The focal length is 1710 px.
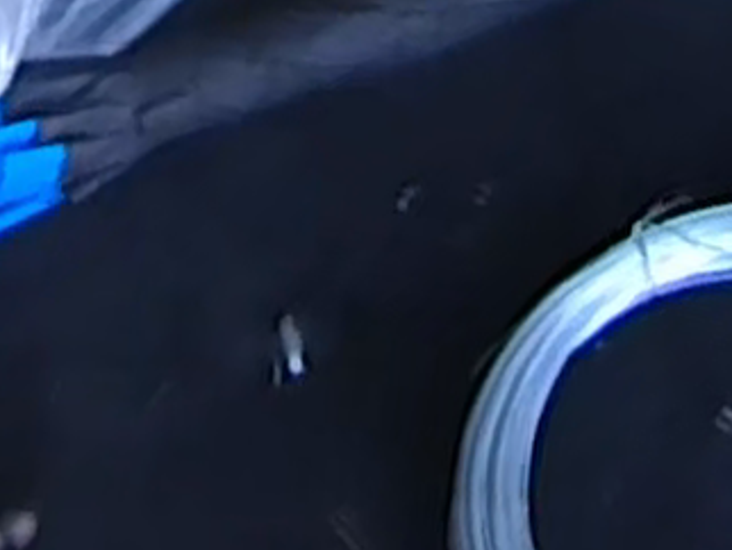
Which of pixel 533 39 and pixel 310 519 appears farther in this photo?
pixel 533 39

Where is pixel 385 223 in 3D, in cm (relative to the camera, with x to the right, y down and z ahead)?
(1.4, -3.6, 119.3)

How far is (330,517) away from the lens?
1100 millimetres

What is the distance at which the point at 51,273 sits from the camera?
1176 mm

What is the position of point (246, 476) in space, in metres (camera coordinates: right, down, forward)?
(-0.078, 0.131, 1.119)

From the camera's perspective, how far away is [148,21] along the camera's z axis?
1275 mm

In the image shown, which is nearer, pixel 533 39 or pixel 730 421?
pixel 730 421

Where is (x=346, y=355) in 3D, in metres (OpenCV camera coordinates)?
(-0.013, 0.055, 1.172)

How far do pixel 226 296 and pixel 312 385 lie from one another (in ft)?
0.286

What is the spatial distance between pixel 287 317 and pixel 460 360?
0.403 ft

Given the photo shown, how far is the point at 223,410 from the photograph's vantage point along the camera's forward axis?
45.26 inches

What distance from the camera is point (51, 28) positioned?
125.3 centimetres

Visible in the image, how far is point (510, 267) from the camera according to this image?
1.191m

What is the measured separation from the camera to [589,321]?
110.7 cm

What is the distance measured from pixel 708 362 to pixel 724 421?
0.129 ft

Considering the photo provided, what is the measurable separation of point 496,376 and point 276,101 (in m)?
0.259

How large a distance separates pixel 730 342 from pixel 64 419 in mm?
439

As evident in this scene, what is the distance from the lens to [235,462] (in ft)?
3.692

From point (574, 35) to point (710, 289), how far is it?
231mm

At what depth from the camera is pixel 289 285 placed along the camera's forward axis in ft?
3.892
